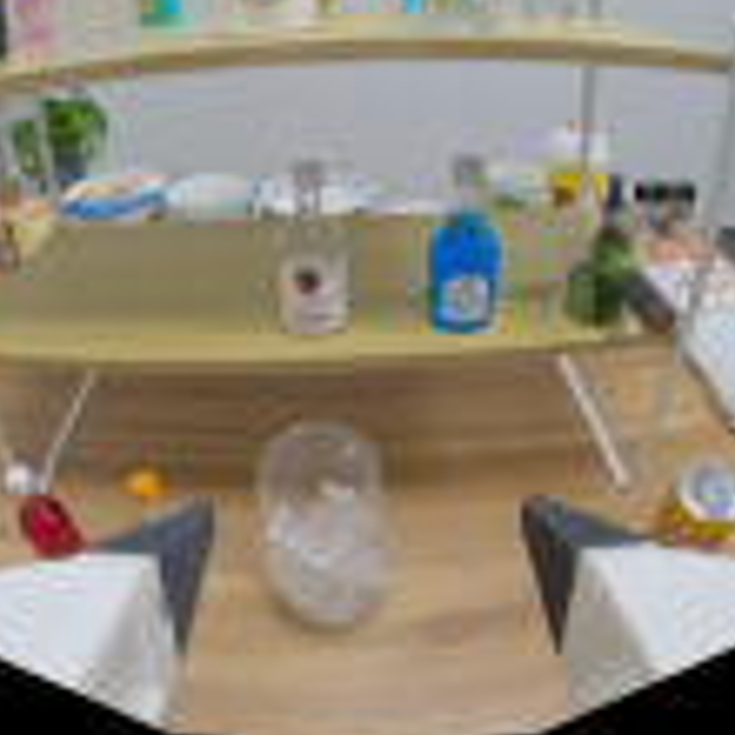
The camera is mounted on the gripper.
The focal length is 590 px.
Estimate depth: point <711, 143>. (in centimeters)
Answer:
209.1
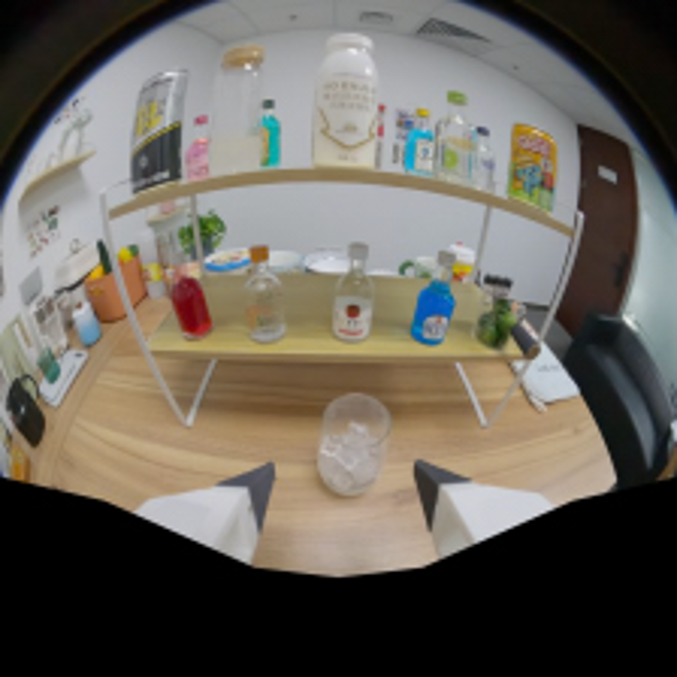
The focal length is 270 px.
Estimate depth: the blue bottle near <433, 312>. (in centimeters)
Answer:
25.1
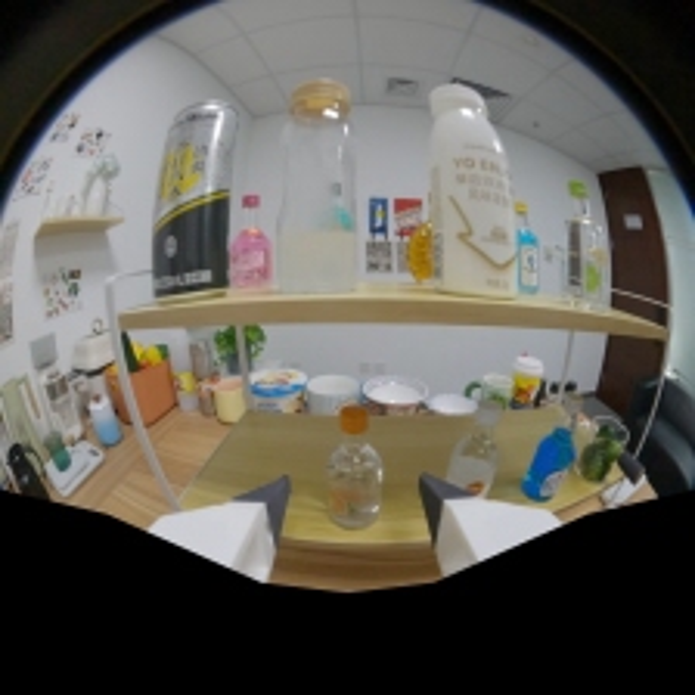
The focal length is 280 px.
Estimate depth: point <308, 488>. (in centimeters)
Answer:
21.8
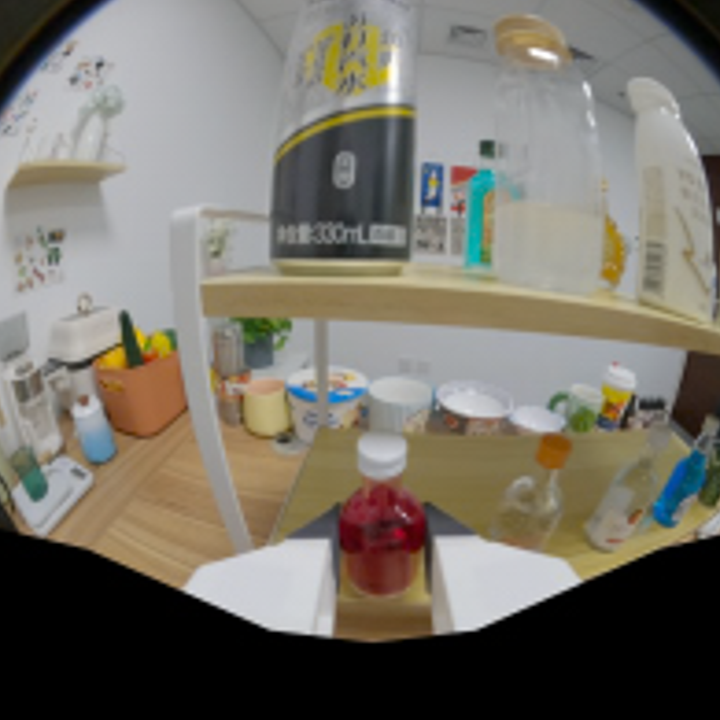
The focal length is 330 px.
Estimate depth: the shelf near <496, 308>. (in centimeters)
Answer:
8.6
